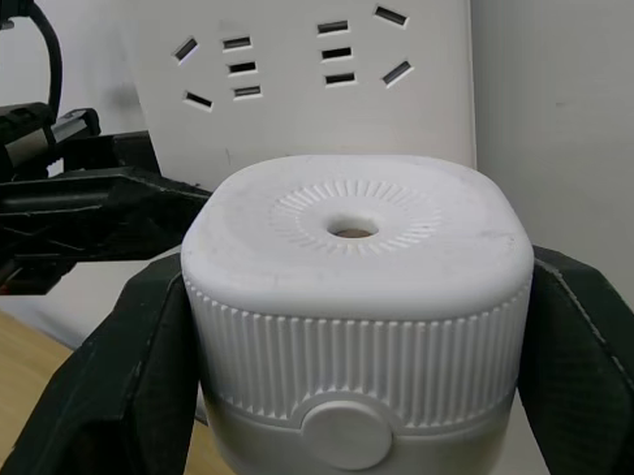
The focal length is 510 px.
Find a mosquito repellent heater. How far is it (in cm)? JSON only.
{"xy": [354, 311], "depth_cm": 6.6}
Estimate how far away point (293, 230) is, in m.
0.082
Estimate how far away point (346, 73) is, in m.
0.114
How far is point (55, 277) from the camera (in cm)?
15.3
